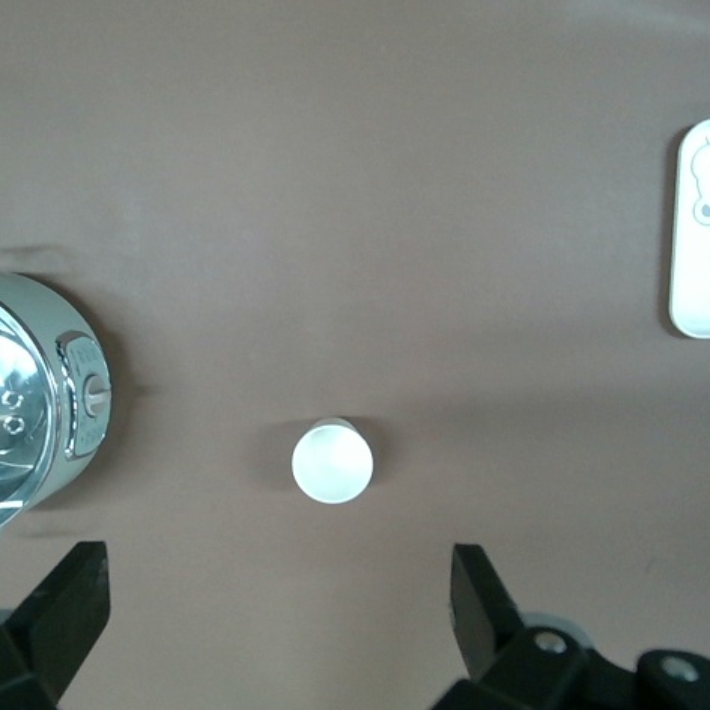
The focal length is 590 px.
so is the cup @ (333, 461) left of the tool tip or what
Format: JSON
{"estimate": false}

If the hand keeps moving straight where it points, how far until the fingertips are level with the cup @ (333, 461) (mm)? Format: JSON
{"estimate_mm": 379}

